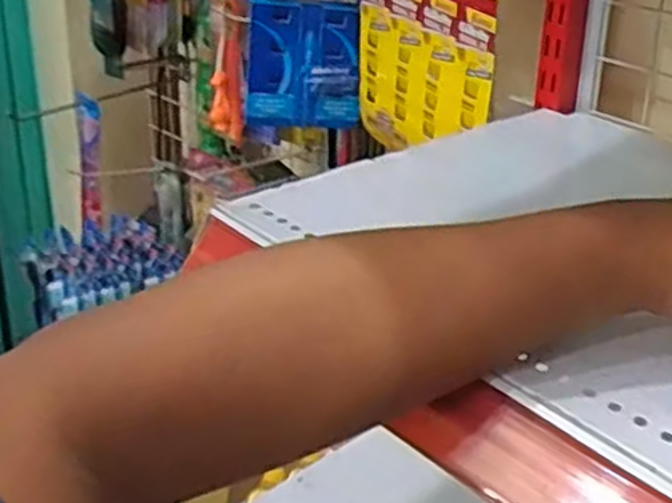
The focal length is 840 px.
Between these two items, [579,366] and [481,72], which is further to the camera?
[481,72]

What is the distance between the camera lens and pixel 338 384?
342mm

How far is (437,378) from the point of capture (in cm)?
35.8

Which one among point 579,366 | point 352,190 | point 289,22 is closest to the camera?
point 579,366

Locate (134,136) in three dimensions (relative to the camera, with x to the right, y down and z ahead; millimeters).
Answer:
(-303, -179, 1340)

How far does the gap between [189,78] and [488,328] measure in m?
1.043

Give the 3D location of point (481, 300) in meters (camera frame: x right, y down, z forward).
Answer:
(0.059, 0.020, 0.338)

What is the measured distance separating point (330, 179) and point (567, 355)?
0.748ft

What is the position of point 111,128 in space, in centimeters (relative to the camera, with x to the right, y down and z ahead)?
(-32.1, -18.2, 128.1)

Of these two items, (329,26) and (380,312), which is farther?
(329,26)

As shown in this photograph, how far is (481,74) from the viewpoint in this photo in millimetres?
710

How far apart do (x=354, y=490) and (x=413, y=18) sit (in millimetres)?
421

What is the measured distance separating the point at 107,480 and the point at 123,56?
93.1 cm

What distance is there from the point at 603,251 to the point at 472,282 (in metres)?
0.058

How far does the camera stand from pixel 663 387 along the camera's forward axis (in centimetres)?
36.3

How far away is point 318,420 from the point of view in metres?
0.352

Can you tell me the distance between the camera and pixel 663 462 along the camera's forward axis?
0.328m

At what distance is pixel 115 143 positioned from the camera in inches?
51.98

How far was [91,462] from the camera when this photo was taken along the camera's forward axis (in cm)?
32.2

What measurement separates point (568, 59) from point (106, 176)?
79.1 centimetres

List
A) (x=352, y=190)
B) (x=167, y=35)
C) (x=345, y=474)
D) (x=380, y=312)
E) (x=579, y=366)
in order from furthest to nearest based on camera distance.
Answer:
(x=167, y=35) → (x=345, y=474) → (x=352, y=190) → (x=579, y=366) → (x=380, y=312)

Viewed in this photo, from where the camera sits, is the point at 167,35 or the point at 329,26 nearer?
the point at 329,26

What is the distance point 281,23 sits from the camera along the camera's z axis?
0.866 metres
